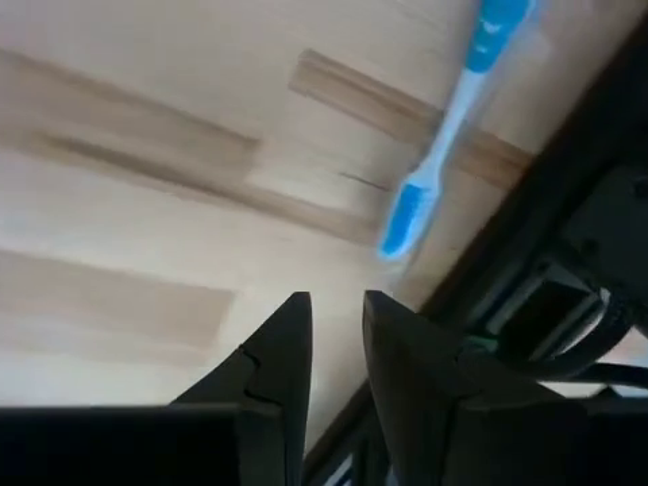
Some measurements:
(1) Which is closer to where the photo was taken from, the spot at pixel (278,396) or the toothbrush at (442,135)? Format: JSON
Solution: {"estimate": "spot at pixel (278,396)"}
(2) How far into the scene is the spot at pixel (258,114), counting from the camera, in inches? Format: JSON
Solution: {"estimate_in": 5.0}
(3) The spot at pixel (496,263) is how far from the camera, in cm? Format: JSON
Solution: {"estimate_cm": 17.1}
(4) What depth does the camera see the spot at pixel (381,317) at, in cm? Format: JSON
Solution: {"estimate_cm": 9.0}
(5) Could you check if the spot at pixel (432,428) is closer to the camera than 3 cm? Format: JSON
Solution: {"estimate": false}
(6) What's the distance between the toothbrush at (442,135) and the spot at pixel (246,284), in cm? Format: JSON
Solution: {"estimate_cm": 8.6}
